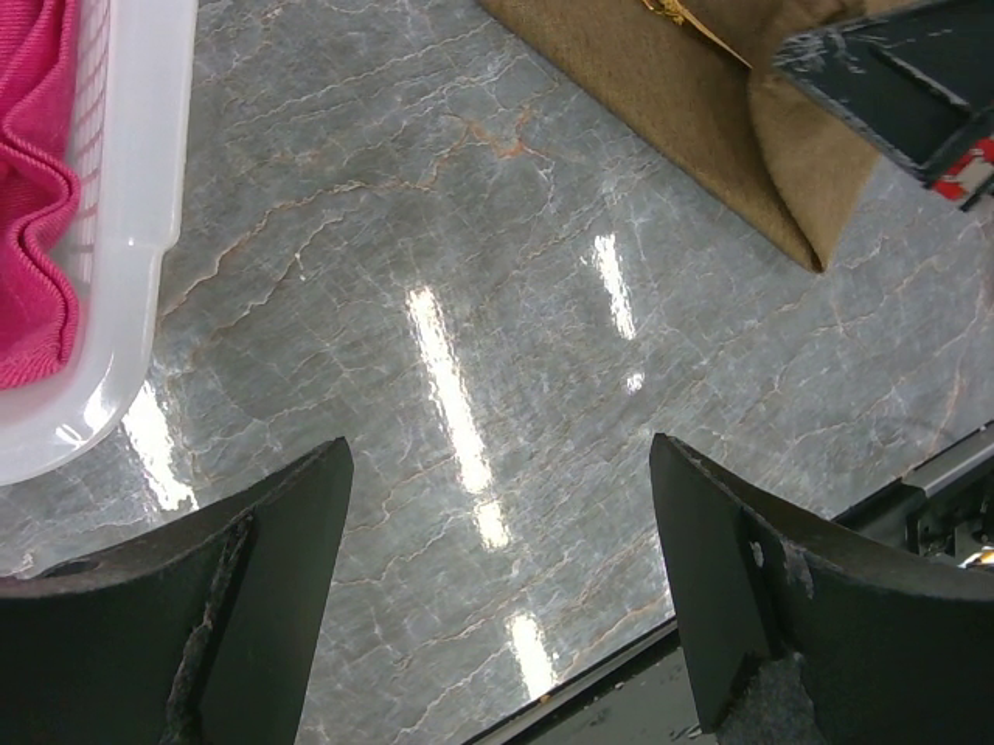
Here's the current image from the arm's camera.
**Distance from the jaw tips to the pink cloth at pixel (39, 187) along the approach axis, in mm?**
Approximately 94mm.

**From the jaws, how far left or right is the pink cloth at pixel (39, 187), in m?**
From here, 0.152m to the left.

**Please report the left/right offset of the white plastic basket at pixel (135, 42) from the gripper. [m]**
0.087m to the left.

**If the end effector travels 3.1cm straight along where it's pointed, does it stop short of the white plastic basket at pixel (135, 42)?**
Yes

